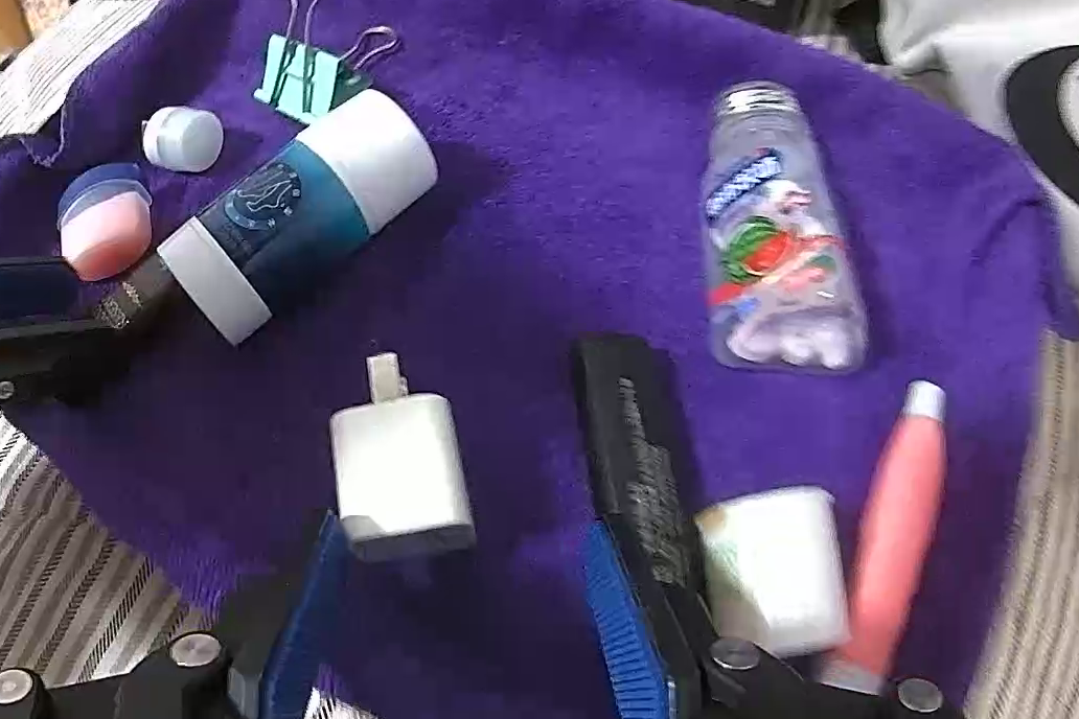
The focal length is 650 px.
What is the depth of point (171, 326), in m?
0.178
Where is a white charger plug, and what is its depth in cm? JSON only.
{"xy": [402, 476], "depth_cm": 12.4}
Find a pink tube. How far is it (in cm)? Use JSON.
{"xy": [898, 523], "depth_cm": 11.7}
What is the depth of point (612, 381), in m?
0.142
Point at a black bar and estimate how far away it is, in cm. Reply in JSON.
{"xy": [642, 460], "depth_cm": 13.3}
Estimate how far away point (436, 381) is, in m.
0.159
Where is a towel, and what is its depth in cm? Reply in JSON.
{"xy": [558, 94], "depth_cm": 20.0}
